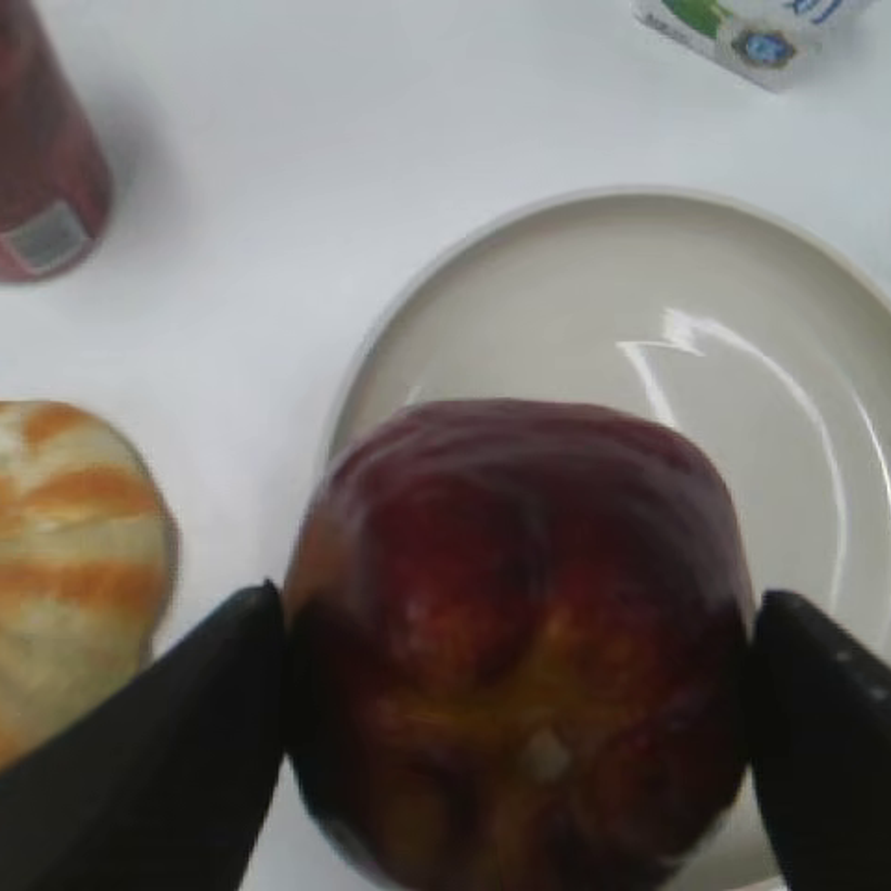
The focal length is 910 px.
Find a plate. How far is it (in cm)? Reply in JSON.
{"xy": [793, 427], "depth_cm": 30.0}
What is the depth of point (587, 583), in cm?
9.7
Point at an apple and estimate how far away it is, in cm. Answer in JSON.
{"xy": [516, 613], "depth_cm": 9.3}
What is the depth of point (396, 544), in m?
0.098
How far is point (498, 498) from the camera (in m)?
0.102
